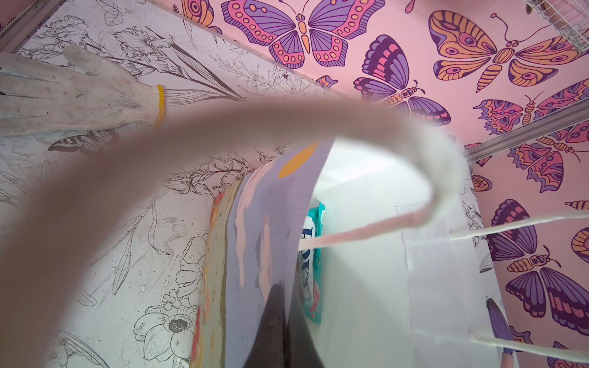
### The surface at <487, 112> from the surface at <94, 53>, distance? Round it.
95 cm

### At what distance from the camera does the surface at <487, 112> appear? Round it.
60 cm

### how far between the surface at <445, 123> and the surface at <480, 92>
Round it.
12 cm

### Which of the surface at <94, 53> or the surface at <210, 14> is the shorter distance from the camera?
the surface at <94, 53>

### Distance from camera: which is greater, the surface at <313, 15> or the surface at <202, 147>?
the surface at <313, 15>

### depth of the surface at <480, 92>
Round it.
55 cm

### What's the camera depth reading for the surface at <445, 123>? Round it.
65 cm

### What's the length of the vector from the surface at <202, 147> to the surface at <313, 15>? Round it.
36 cm

